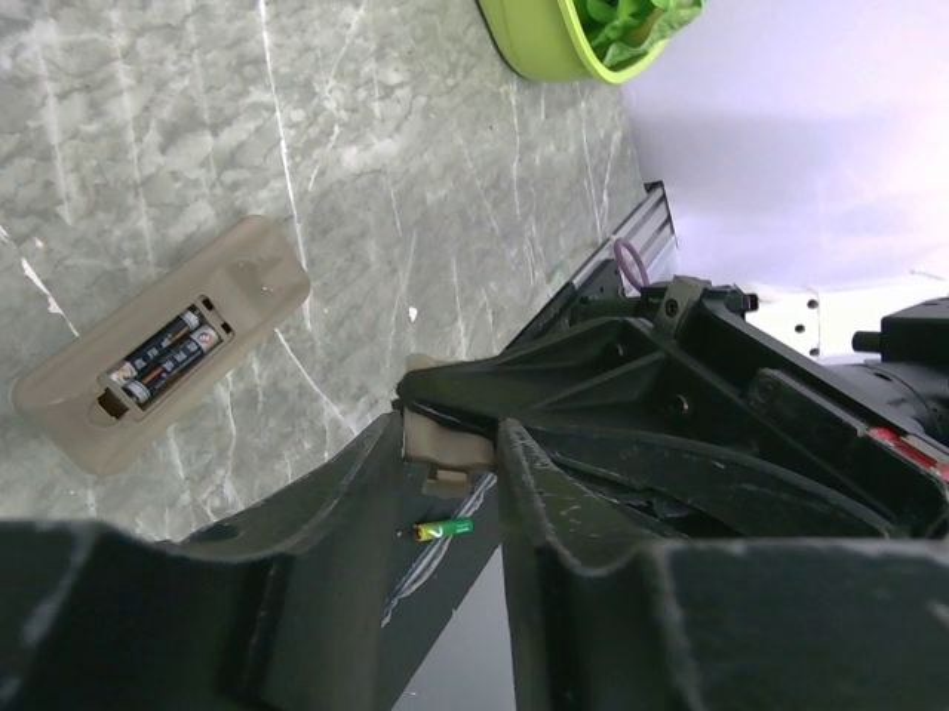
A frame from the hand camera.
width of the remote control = 48 mm
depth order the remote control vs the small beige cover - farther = the remote control
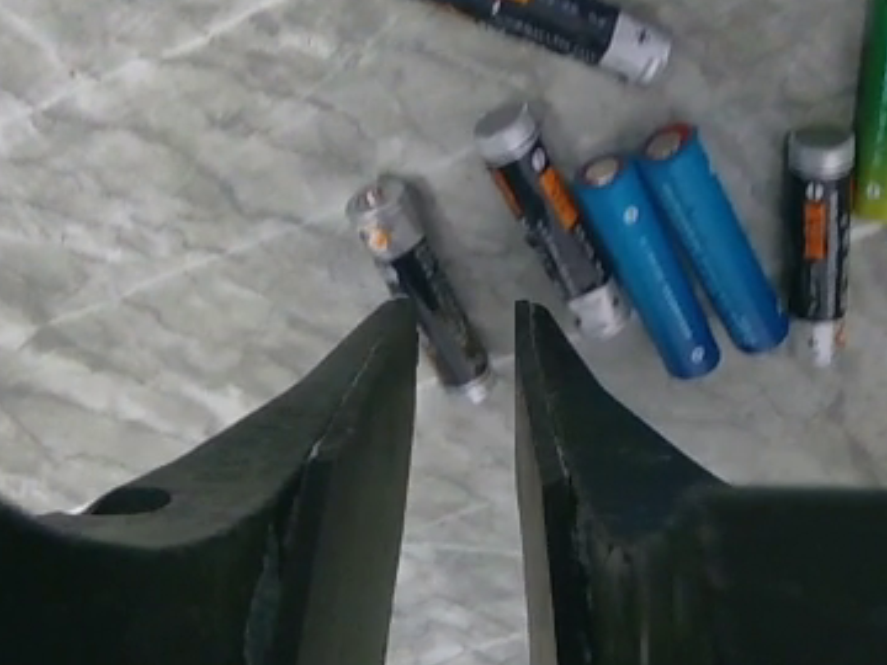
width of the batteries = 10 mm
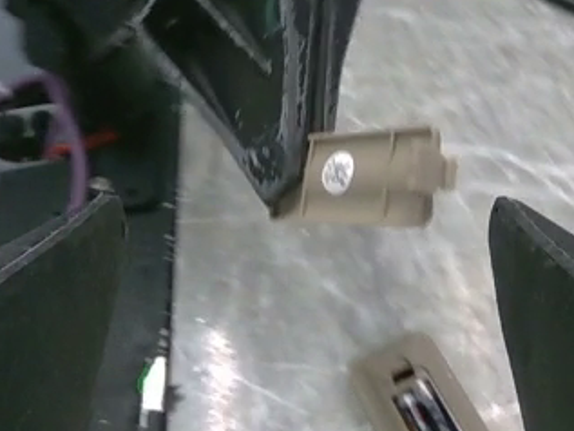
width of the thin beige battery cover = 24 mm
